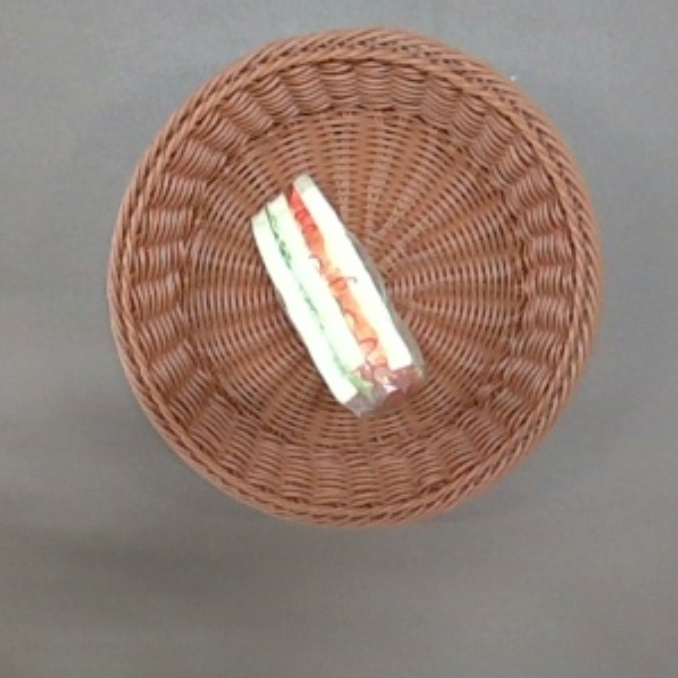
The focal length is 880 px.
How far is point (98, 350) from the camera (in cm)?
59.8
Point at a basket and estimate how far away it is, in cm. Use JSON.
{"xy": [484, 400], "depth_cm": 57.7}
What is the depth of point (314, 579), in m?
0.642
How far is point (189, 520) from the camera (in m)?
0.632
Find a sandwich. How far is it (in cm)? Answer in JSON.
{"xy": [336, 295], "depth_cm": 48.5}
